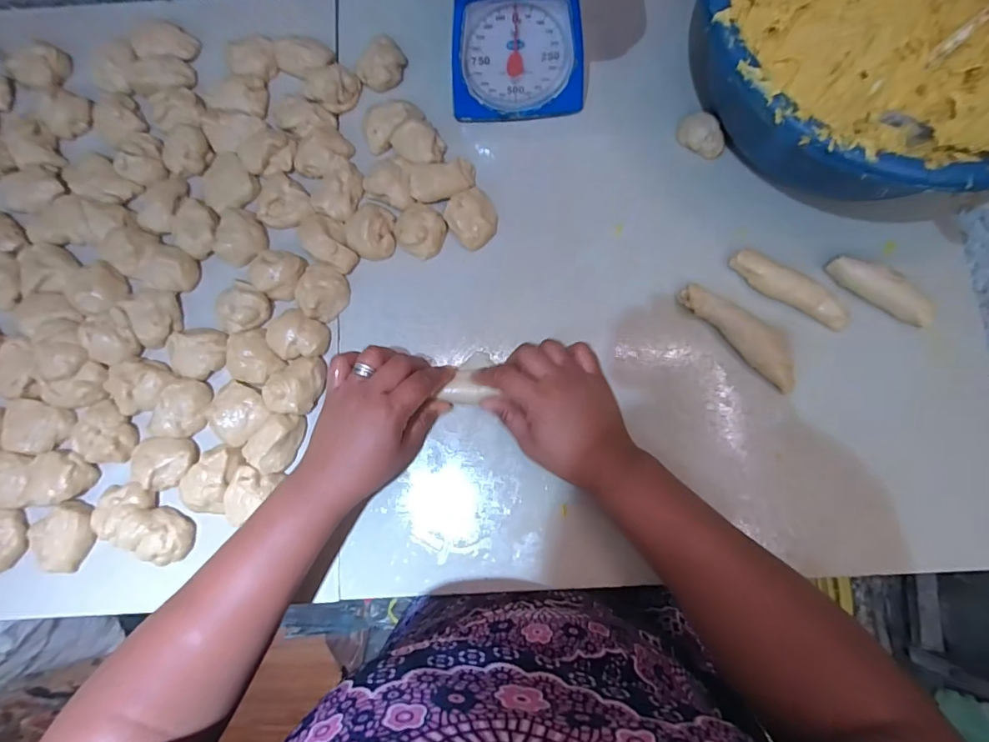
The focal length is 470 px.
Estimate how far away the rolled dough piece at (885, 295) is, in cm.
41.6
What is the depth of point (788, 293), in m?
0.401
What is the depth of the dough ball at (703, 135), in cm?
43.8
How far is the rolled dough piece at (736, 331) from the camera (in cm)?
40.7
